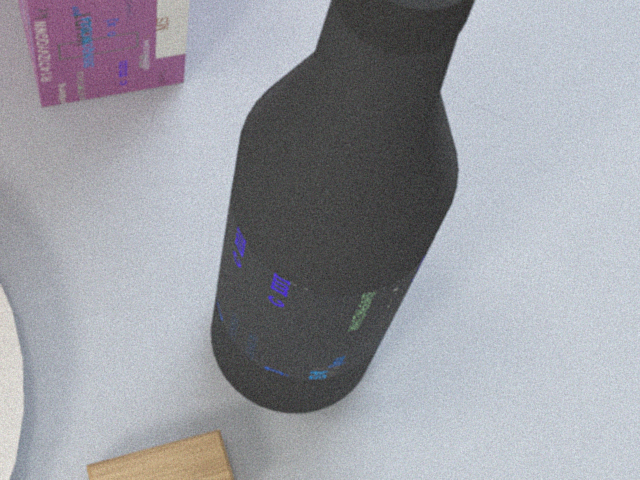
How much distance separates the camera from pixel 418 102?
29.2 centimetres

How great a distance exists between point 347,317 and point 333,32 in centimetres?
11.3

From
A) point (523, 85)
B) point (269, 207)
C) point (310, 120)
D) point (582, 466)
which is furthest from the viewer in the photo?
point (523, 85)

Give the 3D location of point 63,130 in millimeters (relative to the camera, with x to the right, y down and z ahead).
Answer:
(-98, -42, 492)

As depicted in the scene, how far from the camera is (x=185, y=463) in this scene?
1.424 ft

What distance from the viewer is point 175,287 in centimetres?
47.2

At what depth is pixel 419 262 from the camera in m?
0.362

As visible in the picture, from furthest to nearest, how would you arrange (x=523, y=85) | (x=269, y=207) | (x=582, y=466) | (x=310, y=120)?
(x=523, y=85) → (x=582, y=466) → (x=269, y=207) → (x=310, y=120)

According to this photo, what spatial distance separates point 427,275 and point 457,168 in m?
0.145

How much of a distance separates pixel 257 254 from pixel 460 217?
0.531ft

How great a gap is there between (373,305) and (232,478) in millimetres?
101

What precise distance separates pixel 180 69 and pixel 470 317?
14.6cm

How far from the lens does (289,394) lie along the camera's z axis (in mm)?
438

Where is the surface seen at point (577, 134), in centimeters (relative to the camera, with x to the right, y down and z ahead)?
(10.4, -4.3, 52.1)

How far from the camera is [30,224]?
0.475 meters

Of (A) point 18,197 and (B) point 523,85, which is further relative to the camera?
(B) point 523,85

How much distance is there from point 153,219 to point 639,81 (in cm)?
21.0

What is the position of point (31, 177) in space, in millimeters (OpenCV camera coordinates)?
(-108, -23, 483)

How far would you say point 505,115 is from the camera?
52.1cm

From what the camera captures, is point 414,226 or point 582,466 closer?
point 414,226

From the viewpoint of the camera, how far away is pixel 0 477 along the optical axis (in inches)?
16.57

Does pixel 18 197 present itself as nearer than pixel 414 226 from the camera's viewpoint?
No

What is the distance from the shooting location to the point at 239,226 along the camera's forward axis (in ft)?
1.173
